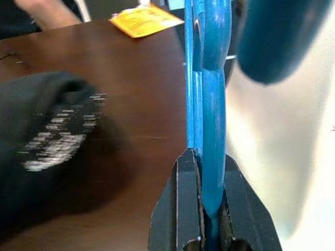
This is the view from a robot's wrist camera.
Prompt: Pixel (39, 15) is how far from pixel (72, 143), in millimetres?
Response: Estimated: 637 mm.

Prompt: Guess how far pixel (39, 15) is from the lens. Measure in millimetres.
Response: Pixel (39, 15) sits about 712 mm away.

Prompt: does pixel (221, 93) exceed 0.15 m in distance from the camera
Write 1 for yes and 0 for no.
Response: 0

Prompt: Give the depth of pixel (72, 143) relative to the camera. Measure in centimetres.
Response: About 21.5 cm.

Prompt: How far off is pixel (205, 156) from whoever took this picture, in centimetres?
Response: I'd estimate 6.7 cm.

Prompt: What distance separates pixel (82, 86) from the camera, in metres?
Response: About 0.239 m from the camera.

